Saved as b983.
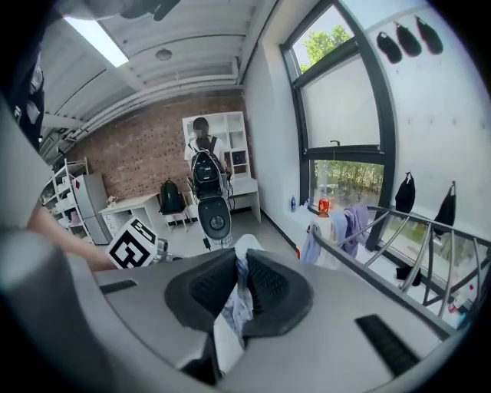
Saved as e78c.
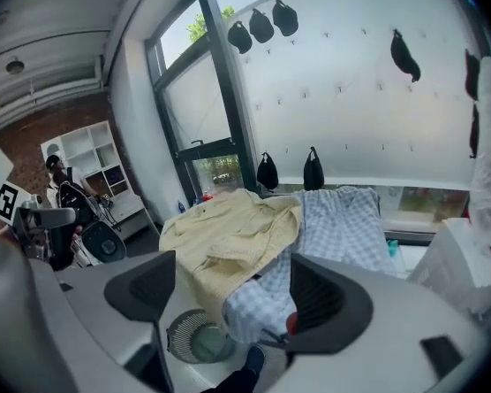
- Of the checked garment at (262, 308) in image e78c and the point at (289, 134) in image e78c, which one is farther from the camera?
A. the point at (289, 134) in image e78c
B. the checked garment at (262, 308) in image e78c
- A
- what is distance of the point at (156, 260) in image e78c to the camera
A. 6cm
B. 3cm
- A
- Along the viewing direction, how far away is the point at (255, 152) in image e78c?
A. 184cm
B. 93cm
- B
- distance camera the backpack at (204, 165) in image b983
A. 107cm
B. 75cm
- A
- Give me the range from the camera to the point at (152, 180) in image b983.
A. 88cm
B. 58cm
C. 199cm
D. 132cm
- C
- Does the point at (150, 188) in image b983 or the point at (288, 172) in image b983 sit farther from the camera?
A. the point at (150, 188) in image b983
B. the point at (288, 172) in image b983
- A
